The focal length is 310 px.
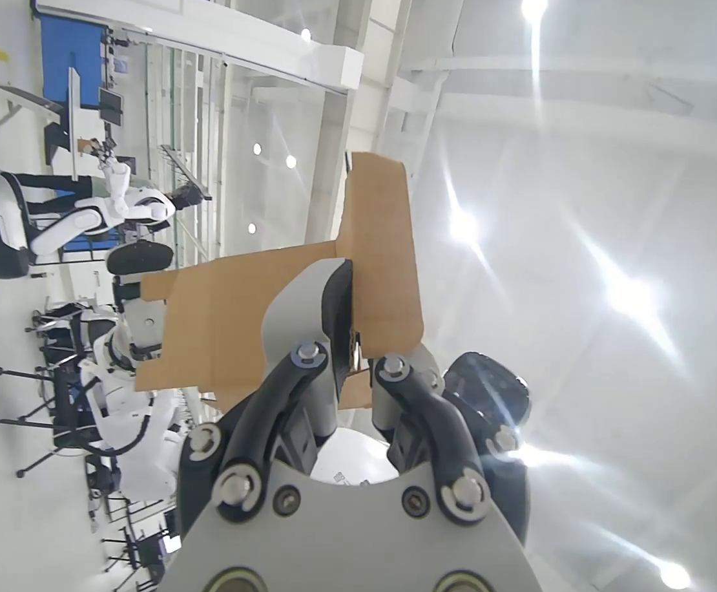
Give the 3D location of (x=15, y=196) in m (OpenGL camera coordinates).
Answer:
(-2.143, 0.612, -1.717)

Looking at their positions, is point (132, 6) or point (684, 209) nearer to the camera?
point (684, 209)

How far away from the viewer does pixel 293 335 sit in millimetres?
104

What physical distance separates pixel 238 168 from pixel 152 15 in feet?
8.649

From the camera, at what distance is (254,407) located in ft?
0.252

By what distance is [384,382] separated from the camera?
88 millimetres

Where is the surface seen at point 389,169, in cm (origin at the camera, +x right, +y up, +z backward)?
(1.4, 5.5, -13.3)

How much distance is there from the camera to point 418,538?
0.176 ft

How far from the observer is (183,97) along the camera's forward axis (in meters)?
5.241

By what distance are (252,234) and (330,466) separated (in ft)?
21.811

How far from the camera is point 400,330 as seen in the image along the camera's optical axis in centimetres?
11.2

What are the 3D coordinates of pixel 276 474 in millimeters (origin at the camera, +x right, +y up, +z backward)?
(-17, -38, -65)

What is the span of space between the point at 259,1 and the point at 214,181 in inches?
124.70

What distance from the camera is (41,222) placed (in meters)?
2.117

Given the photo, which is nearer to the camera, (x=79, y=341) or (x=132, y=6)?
(x=79, y=341)

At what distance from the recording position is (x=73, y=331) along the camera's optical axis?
121.97 inches

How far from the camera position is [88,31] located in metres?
3.609

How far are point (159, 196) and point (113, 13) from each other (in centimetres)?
357.1

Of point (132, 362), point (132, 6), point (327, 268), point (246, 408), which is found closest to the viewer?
point (246, 408)

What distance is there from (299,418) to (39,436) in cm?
389.4

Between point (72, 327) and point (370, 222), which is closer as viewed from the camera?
point (370, 222)

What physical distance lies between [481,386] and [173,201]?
2.715 meters

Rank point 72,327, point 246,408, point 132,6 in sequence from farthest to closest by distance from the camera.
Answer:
point 132,6, point 72,327, point 246,408
